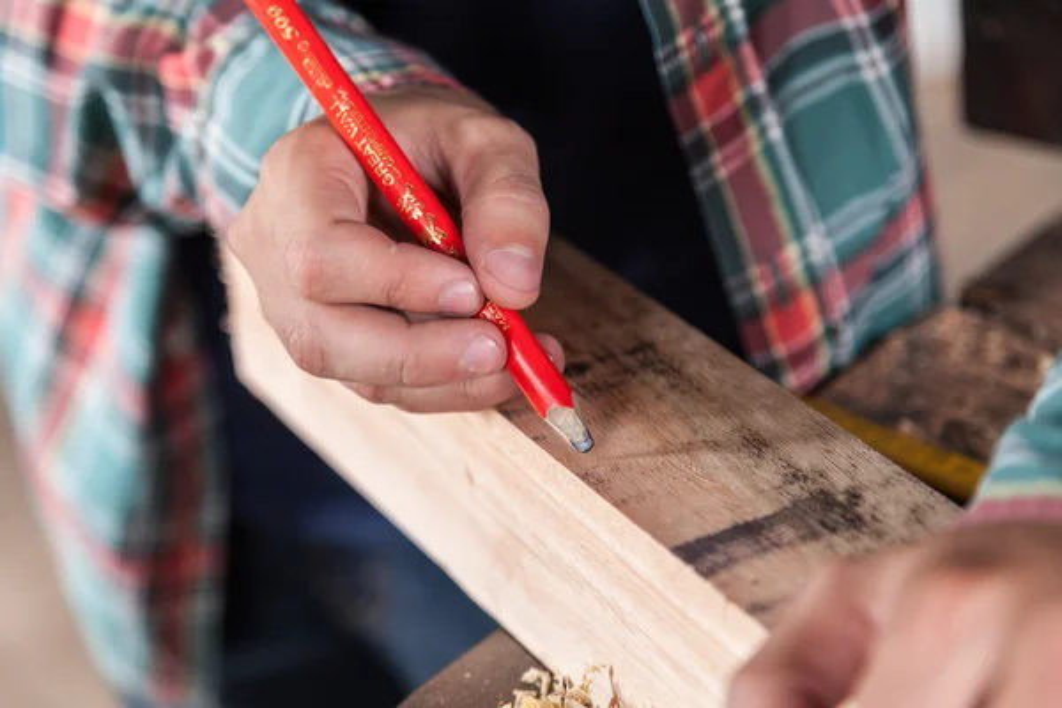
[request] What is the distance between the camera and the yellow measuring tape?
[A] 341 millimetres
[B] 492 millimetres
[C] 709 millimetres
[reply] [C] 709 millimetres
